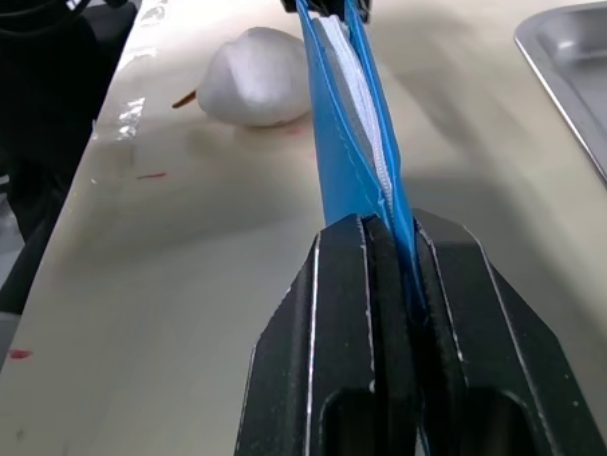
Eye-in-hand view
**Depth reading at point (x=177, y=271)?
A: 46.4 cm
B: 22.1 cm**
B

**How far is point (x=465, y=189) located from point (x=162, y=31)?
A: 73.2 cm
B: 16.6 cm
C: 34.9 cm**
C

**What's the depth to point (x=444, y=79)?
A: 74.9 cm
B: 47.3 cm
C: 29.9 cm**
C

**Please tell me the depth of point (x=500, y=201) as seen from the camera.
A: 44.6 cm
B: 93.5 cm
C: 196.0 cm
D: 21.3 cm**
D

**Tell me which of point (x=158, y=38) and point (x=131, y=149) sits nearer to the lens.
A: point (x=131, y=149)
B: point (x=158, y=38)**
A

**I'm trying to tell which is farther from the camera, point (x=162, y=31) or point (x=465, y=189).
A: point (x=465, y=189)
B: point (x=162, y=31)**
B

**Tell me the distance between point (x=131, y=149) and point (x=177, y=271).
A: 20.9 cm
B: 6.3 cm
C: 11.5 cm**
C

